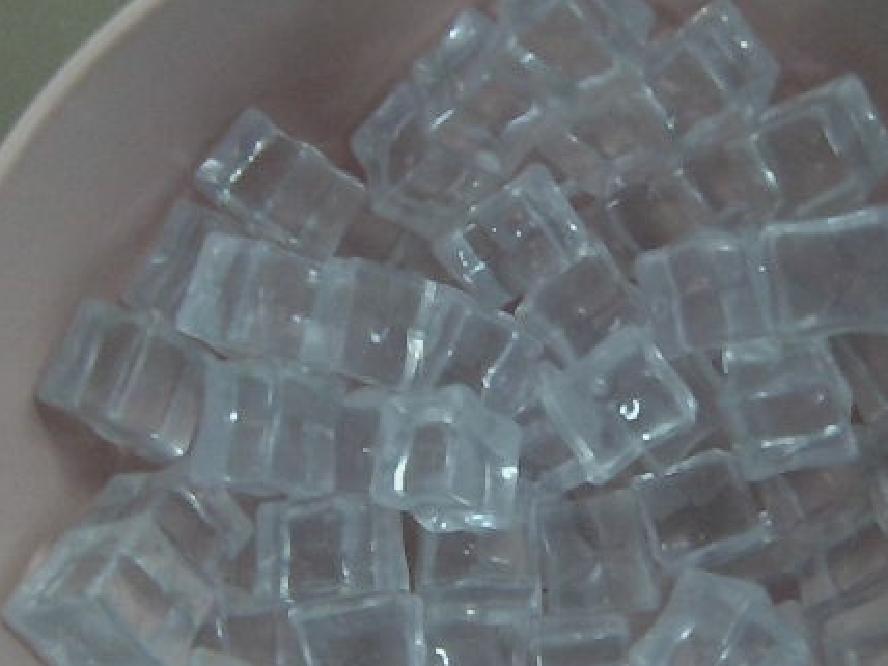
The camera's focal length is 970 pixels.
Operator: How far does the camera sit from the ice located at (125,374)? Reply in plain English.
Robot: The ice located at (125,374) is at a depth of 0.18 m.
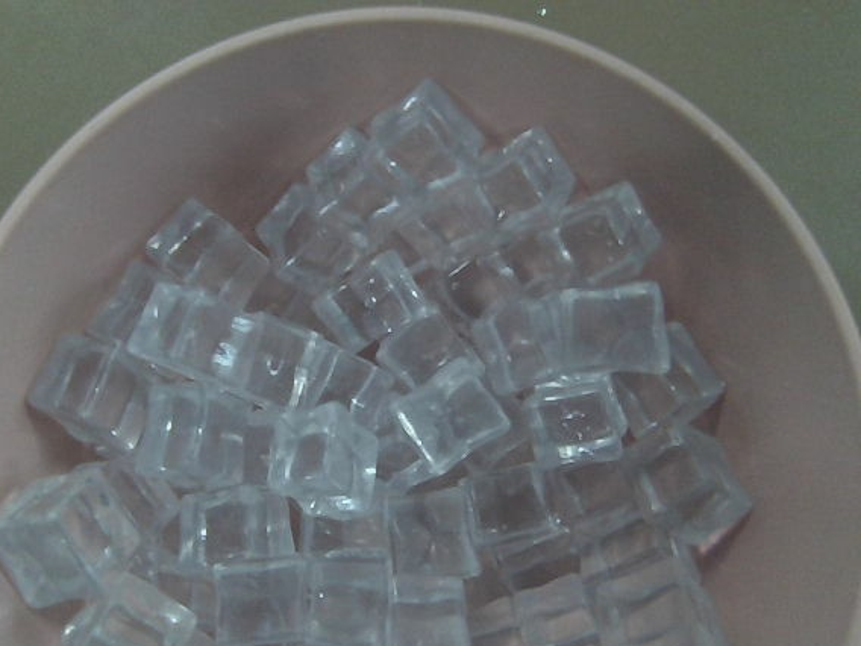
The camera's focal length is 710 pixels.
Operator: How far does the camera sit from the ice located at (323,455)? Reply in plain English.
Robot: The ice located at (323,455) is at a depth of 0.19 m.
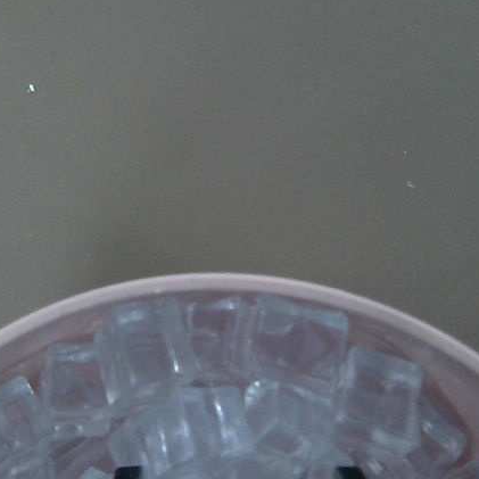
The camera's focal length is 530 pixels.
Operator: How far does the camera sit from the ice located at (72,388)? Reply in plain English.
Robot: The ice located at (72,388) is at a depth of 0.15 m.
